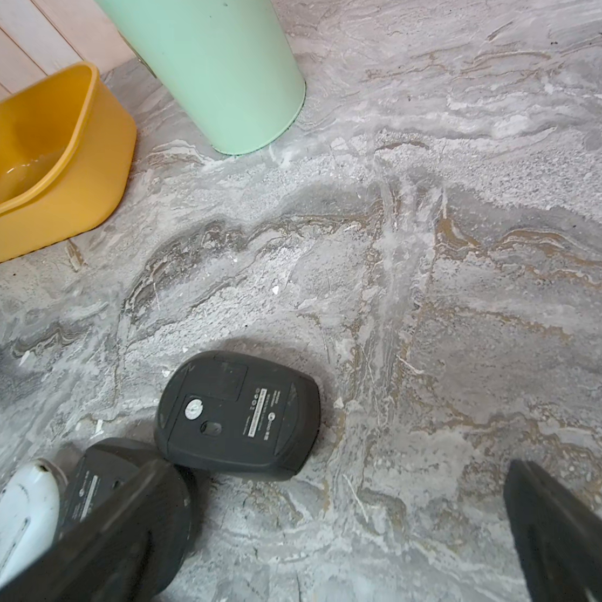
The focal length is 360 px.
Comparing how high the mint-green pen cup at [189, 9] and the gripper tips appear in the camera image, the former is higher.
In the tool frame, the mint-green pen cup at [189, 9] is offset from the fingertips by 102 mm to the left, 126 mm up and 219 mm forward.
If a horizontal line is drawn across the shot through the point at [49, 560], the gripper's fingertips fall above it.
